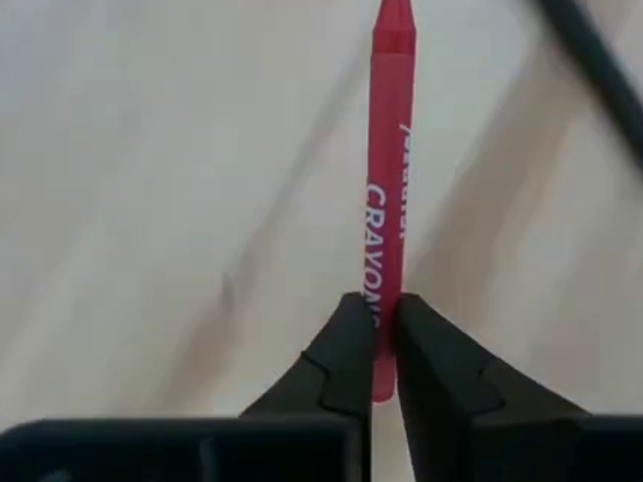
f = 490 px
<question>What's the depth to the crayon at pixel x=389, y=170? A rough figure will do. Reply in plain English.</question>
<answer>Around 4 inches.</answer>
<question>What's the depth to the spot at x=622, y=214? A rough figure will do. Reply in plain English.</question>
<answer>Around 6 inches.</answer>
<question>What's the depth to the spot at x=478, y=8? A rough figure will do. Reply in plain English.</question>
<answer>Around 6 inches.</answer>
<question>What's the depth to the spot at x=261, y=277? A rough figure will do. Reply in plain English.</question>
<answer>Around 6 inches.</answer>
<question>What's the depth to the spot at x=252, y=262? A rough figure will do. Reply in plain English.</question>
<answer>Around 6 inches.</answer>
<question>What's the depth to the spot at x=11, y=308? A rough figure will do. Reply in plain English.</question>
<answer>Around 6 inches.</answer>
<question>Please give distance of the spot at x=607, y=192 from the crayon at pixel x=389, y=170. A rough figure will do. Reply in plain English.</question>
<answer>The distance is about 4 inches.</answer>
